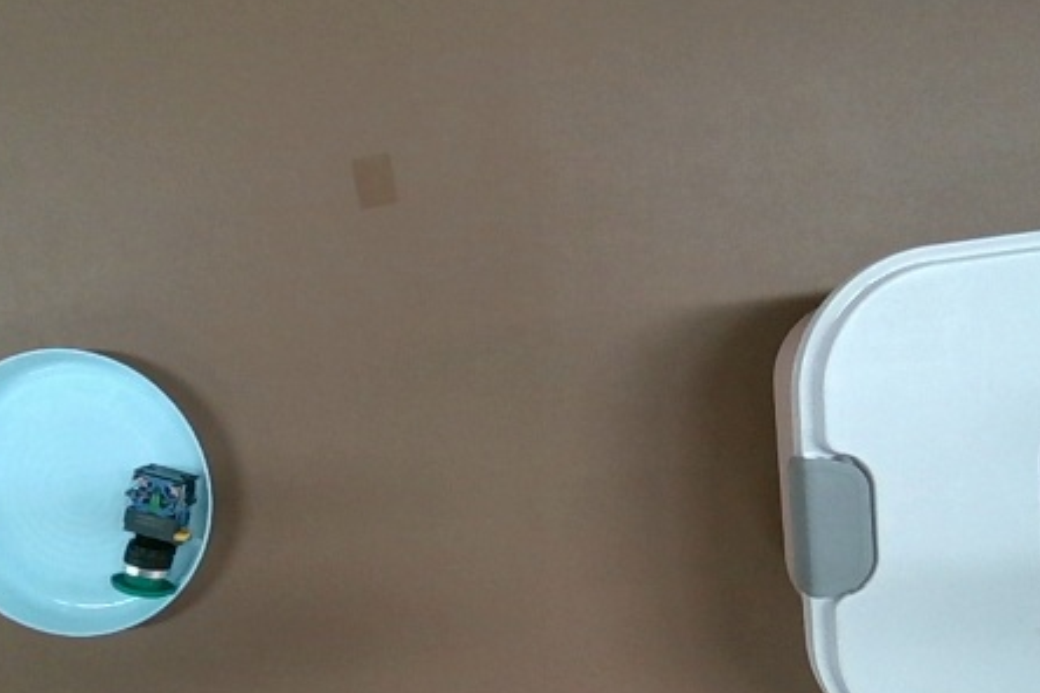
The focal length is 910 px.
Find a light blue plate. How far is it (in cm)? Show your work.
Position in the image: (38, 446)
Edge pixels: (70, 350), (70, 635)
Size in the image = 635 - 350 = 285 px
Physical size ≈ 18.5 cm
Depth = focal length · physical size / size in the image = 910 · 18.5 / 285 = 59.1 cm
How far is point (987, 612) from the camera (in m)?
0.41
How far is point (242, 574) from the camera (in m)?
0.59
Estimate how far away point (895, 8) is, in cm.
51.8
